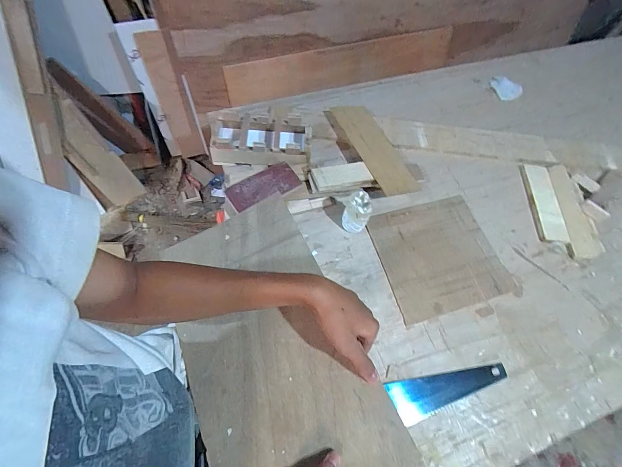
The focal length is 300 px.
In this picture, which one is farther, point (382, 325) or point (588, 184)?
point (588, 184)

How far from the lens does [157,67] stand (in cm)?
122.3

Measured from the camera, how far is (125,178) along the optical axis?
1.431 metres

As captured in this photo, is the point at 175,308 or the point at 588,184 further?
the point at 588,184

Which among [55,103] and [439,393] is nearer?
[439,393]

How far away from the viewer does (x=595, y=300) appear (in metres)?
0.768

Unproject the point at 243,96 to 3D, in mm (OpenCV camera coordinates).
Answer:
(-303, -612, 1357)

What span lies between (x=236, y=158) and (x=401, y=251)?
1.696ft

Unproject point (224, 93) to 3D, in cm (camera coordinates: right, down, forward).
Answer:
(-37.4, -61.0, 132.3)

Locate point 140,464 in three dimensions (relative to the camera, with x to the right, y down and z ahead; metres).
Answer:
(-0.135, 0.184, 0.242)

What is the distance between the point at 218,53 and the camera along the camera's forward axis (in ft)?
3.926

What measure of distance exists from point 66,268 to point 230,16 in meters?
1.238

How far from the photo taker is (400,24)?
1429 millimetres

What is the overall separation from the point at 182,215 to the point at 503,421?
1497 mm

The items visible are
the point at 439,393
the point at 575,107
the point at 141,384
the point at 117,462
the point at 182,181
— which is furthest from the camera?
the point at 182,181

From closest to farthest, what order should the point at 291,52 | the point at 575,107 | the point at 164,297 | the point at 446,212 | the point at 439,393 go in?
the point at 164,297, the point at 439,393, the point at 446,212, the point at 575,107, the point at 291,52

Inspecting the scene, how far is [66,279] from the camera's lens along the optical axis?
22.4cm

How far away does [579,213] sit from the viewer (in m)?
0.877

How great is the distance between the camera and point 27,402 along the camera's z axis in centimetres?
16.7

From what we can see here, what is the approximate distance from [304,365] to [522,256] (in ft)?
2.405

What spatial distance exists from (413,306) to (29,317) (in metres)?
0.706

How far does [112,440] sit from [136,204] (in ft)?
5.032

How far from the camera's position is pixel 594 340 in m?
0.729
